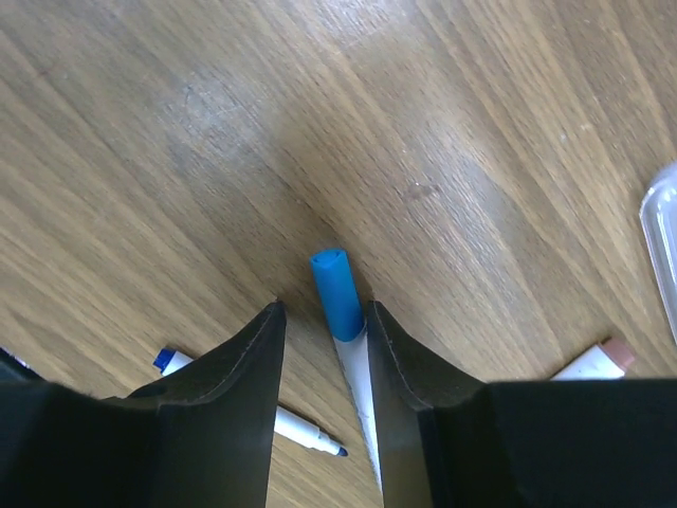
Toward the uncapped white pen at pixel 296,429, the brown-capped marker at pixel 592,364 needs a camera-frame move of 111 mm left, 30 mm down and 15 mm forward.
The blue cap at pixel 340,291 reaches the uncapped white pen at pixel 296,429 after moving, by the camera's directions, 18 mm left, 58 mm down and 28 mm forward.
